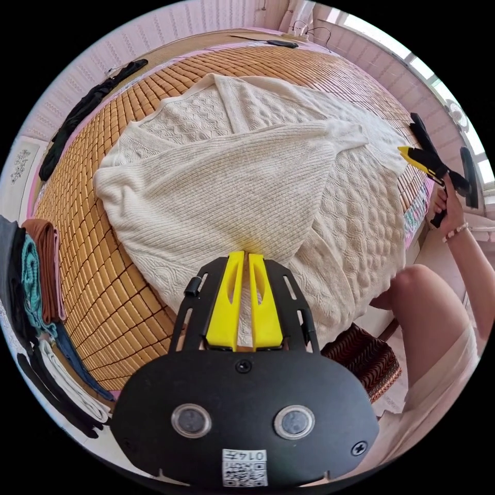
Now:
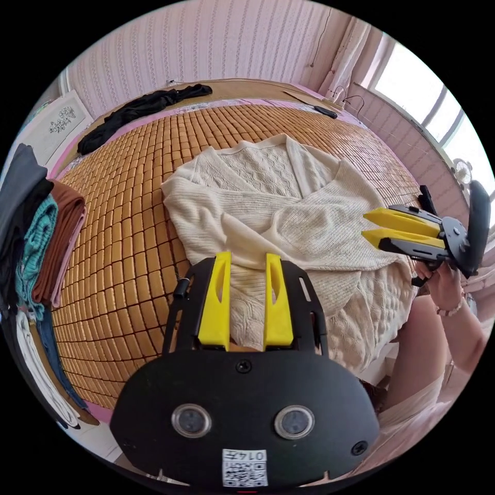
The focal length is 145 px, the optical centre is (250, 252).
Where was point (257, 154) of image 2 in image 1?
[179, 106]
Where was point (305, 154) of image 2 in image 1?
[241, 86]
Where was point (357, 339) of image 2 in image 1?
[322, 297]
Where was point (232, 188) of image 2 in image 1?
[152, 153]
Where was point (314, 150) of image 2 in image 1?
[255, 79]
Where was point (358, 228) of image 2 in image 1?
[314, 153]
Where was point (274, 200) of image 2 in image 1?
[192, 150]
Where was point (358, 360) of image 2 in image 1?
[330, 321]
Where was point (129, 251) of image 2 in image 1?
[90, 249]
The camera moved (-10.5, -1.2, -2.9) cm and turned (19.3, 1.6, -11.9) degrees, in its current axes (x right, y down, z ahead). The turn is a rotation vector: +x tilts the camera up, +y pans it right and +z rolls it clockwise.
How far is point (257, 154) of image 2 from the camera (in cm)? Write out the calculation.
Match in image 1: (179, 106)
Lens distortion: too large to triangulate
Depth ≈ 28.8 cm
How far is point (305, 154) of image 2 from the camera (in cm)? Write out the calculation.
Match in image 1: (241, 86)
Lens distortion: too large to triangulate
Depth ≈ 31.7 cm
